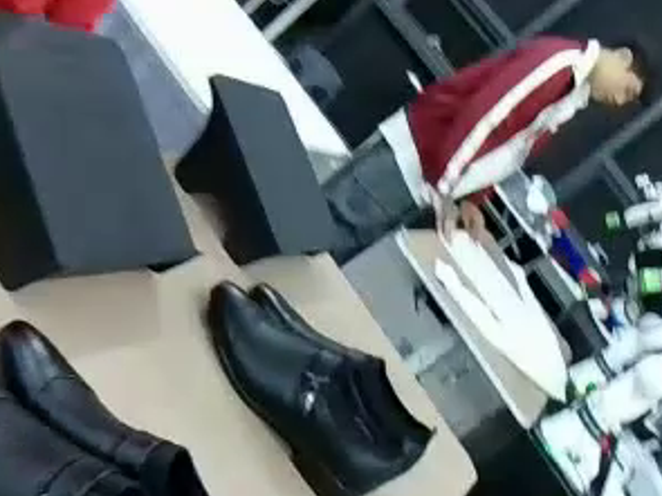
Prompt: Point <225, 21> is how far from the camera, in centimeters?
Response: 174.1 centimeters.

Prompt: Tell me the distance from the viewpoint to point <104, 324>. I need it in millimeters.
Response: 708 millimeters.

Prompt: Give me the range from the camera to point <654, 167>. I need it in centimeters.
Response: 488.8 centimeters.

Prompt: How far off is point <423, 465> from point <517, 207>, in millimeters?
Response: 3757 millimeters.

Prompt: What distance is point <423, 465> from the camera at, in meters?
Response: 1.055 meters.

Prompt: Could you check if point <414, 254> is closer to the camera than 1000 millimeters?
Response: No.

